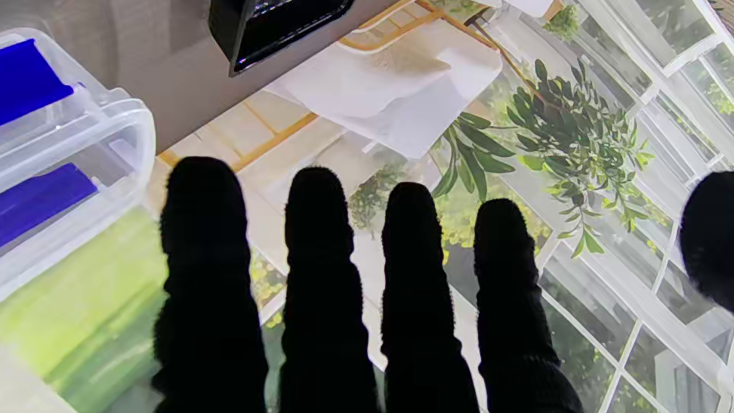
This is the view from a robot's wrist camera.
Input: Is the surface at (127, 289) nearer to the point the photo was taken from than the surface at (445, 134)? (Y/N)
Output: Y
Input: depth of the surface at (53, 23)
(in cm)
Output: about 21.9 cm
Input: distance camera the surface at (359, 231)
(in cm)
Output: about 51.5 cm
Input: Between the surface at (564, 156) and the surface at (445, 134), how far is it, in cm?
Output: about 20.4 cm
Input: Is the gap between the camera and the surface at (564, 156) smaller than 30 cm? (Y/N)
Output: N
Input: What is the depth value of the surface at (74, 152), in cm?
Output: about 20.4 cm
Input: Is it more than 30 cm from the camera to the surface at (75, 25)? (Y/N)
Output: N
